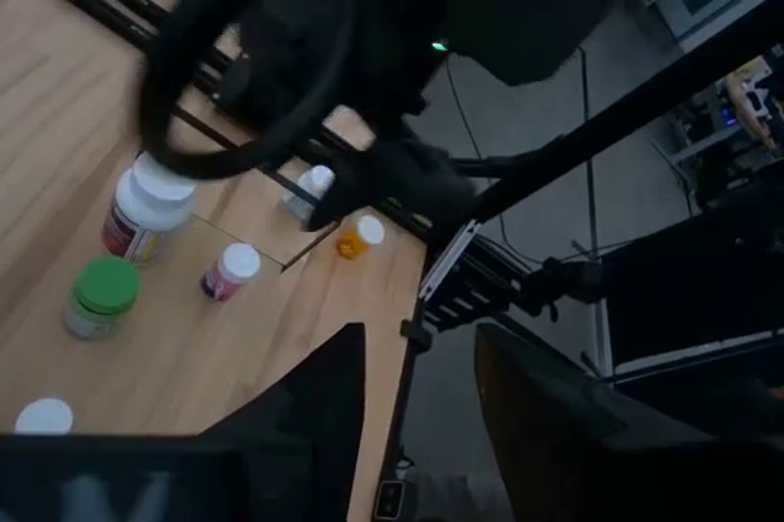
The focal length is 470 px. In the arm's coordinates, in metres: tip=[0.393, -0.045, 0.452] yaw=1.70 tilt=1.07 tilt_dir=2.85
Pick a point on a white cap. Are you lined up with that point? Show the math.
White cap: at (45, 419)
Where the gripper would land if it went straight down: (90, 511)
Error right in the image ≈ -0.061 m
Error up in the image ≈ 0.047 m
Image right, in the arm's axes = (cos(yaw), sin(yaw)) = (cos(1.70), sin(1.70)) = (-0.129, 0.992)
Image up, in the arm's axes = (-sin(yaw), cos(yaw)) = (-0.992, -0.129)
Move = error right × image right + error up × image up = -0.061 × (-0.129, 0.992) + 0.047 × (-0.992, -0.129) = (-0.039, -0.067) m
Target = tip + move = (0.393, -0.045) + (-0.039, -0.067) = (0.354, -0.112) m
Length of the move = √((-0.039)² + (-0.067)²) = 0.078 m
Lined up (within 0.02 m)? 0.078 ≥ 0.02, so no
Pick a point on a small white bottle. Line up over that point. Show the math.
Small white bottle: at (235, 268)
Where the gripper would land if it went straight down: (90, 511)
Error right in the image ≈ 0.046 m
Error up in the image ≈ 0.209 m
Image right, in the arm's axes = (cos(yaw), sin(yaw)) = (cos(1.70), sin(1.70)) = (-0.129, 0.992)
Image up, in the arm's axes = (-sin(yaw), cos(yaw)) = (-0.992, -0.129)
Move = error right × image right + error up × image up = 0.046 × (-0.129, 0.992) + 0.209 × (-0.992, -0.129) = (-0.213, 0.019) m
Target = tip + move = (0.393, -0.045) + (-0.213, 0.019) = (0.180, -0.026) m
Length of the move = √((-0.213)² + 0.019²) = 0.214 m
Lined up before moving (within 0.02 m)? 0.214 ≥ 0.02, so no
